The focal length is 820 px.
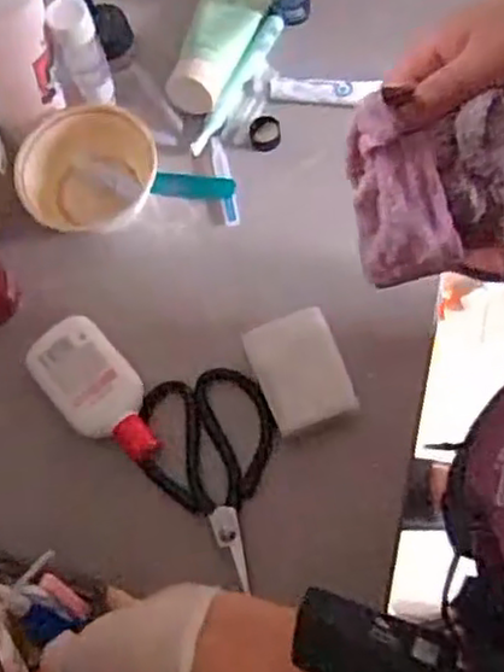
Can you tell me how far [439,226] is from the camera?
487mm

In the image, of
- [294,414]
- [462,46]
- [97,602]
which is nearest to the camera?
[462,46]

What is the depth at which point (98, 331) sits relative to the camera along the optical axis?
624mm

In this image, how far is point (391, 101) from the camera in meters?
0.455

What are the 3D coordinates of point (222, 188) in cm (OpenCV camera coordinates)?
(-2.5, -12.3, 68.0)

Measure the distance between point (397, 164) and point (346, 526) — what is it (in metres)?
0.272

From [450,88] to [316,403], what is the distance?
0.237 metres

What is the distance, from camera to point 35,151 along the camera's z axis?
660 mm

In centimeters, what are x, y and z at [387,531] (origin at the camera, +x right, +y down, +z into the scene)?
(9.7, 14.0, 59.3)

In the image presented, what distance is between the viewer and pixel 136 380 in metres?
0.612

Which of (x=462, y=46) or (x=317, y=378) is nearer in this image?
(x=462, y=46)

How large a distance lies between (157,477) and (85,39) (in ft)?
1.116

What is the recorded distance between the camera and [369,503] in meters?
0.602

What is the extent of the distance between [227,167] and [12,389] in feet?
0.834

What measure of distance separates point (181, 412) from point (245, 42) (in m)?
0.336

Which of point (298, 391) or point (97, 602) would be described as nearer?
point (97, 602)

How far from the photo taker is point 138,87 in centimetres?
73.9

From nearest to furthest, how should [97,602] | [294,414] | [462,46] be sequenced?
[462,46] → [97,602] → [294,414]

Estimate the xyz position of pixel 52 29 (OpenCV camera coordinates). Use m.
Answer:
(-0.153, -0.235, 0.617)

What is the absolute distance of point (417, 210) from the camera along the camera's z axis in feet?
1.553

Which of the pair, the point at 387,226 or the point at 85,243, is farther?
the point at 85,243

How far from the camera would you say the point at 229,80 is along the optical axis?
0.703 meters

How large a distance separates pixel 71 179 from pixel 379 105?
31.3cm
